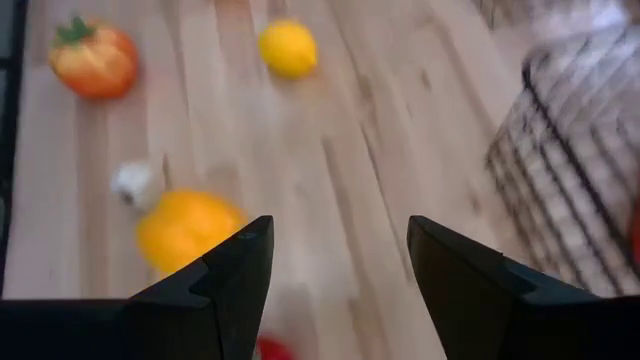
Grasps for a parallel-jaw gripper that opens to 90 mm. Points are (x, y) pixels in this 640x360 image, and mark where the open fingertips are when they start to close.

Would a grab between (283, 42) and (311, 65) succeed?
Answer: No

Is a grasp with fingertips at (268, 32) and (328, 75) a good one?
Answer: Yes

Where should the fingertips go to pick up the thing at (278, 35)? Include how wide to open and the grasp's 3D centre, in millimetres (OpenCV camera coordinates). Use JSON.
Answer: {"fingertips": [[256, 47], [325, 62]], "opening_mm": 79, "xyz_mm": [-31, -133, 353]}

